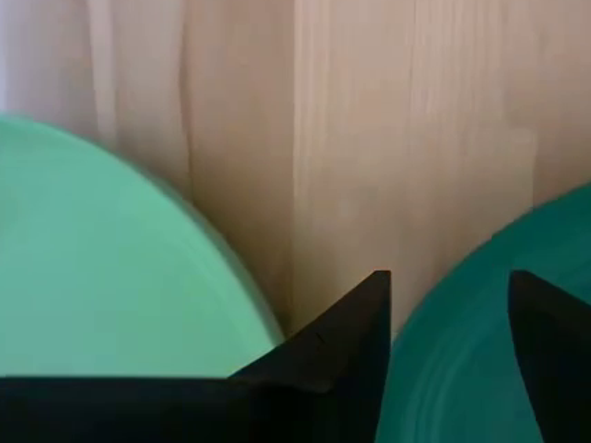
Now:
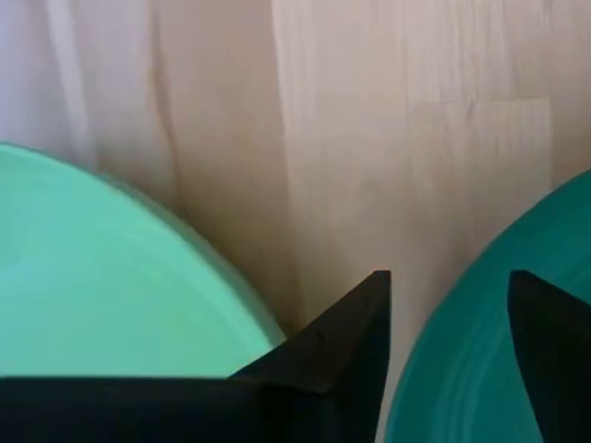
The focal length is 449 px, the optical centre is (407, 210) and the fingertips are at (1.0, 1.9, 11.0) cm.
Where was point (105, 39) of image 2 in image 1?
[139, 37]
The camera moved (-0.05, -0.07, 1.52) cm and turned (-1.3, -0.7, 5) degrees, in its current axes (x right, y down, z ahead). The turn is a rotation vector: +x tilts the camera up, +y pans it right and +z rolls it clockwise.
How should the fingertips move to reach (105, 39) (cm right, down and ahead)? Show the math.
Same point in image 1: (139, 37)
Lens distortion: small
Corrected for the turn = (139, 37) rotated by (1.3, 0.7, -5) degrees = (130, 50)
Disparity in x = 130 - 105 = 25 px
Pixels from centre = 130 - 407 = -277 px
Depth = (focal length * move right - pixels from centre * move ahead) / disparity = (449 * (-0.05) - (-277) * 1.52) / 25 = (-22.45 - (-421.04)) / 25 = 398.59 / 25 = 15.9 cm
Right of the camera: about -10.8 cm
Down from the camera: about -6.2 cm
Offset = (right, down, depth) - fingertips = (-10.8, -6.2, 15.9) - (1.0, 1.9, 11.0) = (-11.8, -8.1, 4.9) cm
Is that point where the fingertips would close? no
